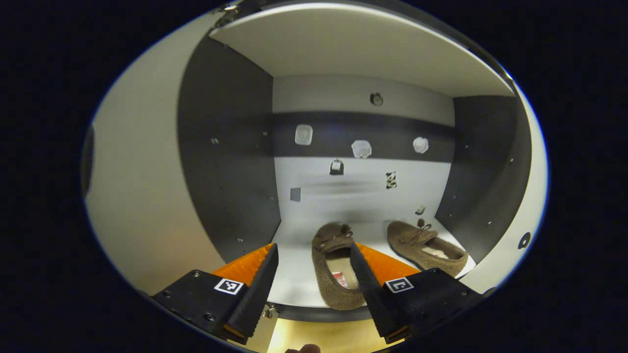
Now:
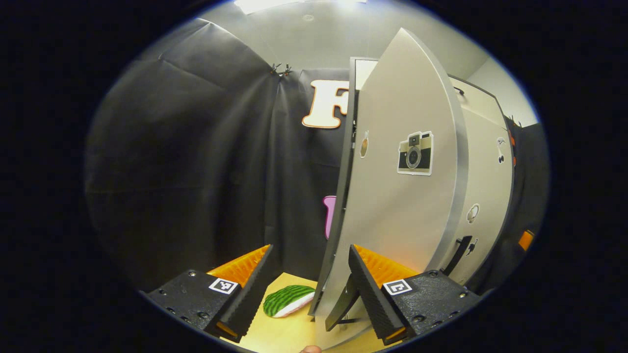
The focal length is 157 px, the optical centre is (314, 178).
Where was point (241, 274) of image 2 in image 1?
on the gripper
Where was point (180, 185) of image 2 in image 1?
out of view
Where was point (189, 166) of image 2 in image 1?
out of view
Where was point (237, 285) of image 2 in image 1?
on the gripper
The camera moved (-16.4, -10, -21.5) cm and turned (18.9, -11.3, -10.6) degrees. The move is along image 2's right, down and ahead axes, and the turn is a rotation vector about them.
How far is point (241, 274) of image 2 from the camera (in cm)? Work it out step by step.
In image 1: it moves with the camera, so can't triangulate
Depth by eye ≈ 7.9 cm
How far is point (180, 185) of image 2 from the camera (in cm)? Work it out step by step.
In image 1: out of view, so can't triangulate
Depth by eye ≈ 33.6 cm
